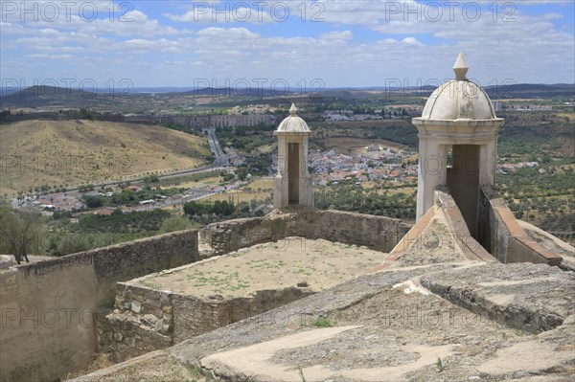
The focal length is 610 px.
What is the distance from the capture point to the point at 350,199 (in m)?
37.6

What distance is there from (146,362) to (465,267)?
3.06 metres

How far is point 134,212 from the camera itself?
36750mm

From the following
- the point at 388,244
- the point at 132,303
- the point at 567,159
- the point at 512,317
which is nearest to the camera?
the point at 512,317

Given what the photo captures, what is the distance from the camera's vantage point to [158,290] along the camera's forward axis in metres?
9.62

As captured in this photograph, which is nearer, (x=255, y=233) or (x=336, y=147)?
(x=255, y=233)

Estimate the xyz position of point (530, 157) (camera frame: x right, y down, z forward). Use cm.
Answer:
(2113, -292, 5341)

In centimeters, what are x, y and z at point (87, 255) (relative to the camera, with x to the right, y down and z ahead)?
(-339, 109, 1042)

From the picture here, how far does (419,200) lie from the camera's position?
29.9 feet

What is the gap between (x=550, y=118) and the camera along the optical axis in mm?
71125

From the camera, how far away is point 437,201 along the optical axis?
844cm

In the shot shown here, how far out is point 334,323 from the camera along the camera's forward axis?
5.07m

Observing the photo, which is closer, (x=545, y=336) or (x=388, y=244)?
(x=545, y=336)

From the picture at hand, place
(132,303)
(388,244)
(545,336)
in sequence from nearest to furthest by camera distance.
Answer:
(545,336) < (132,303) < (388,244)

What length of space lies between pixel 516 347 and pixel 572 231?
27176 mm

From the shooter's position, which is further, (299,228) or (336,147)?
(336,147)

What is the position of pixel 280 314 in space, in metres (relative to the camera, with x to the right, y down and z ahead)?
(-0.07, 1.16, 5.76)

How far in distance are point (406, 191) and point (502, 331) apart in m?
40.1

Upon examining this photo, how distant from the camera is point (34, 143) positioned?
58156mm

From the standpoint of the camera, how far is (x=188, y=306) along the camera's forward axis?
9.30m

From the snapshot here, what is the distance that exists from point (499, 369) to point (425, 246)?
168 inches

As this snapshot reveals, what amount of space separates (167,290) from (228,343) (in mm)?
5082

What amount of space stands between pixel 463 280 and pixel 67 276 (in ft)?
23.7
